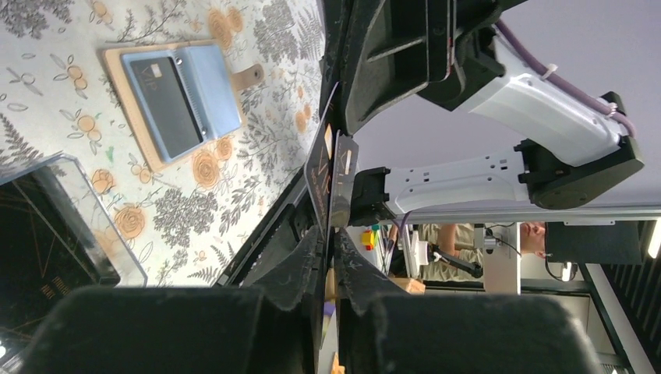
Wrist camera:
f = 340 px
Q: Along the viewing direction, how far away is the spot at pixel x=171, y=255 (millimetres)? No need to be exact. Just the number.
A: 313
Q: Camera-to-spot at pixel x=330, y=17 range (millimetres)? No need to be exact. Just the number.
A: 144
Q: What's the straight distance from the spot at pixel x=82, y=259 over to the spot at pixel x=221, y=187 (millimetres)? No need to be exact. Just the number.
A: 195
Q: What's the camera's distance to the spot at pixel x=97, y=284 (millimetres)? No need to be exact. Just the number.
A: 203
Q: What's the depth to the spot at pixel x=82, y=259 (millimetres)? No need to be exact. Just the number.
A: 196
Q: Is it the case that the spot at pixel x=221, y=187 lies farther from the camera than the spot at pixel x=484, y=119?
A: No.
Q: Quick one: depth of the spot at pixel x=607, y=183 (millimetres)? No need to be exact. Just the number.
A: 374
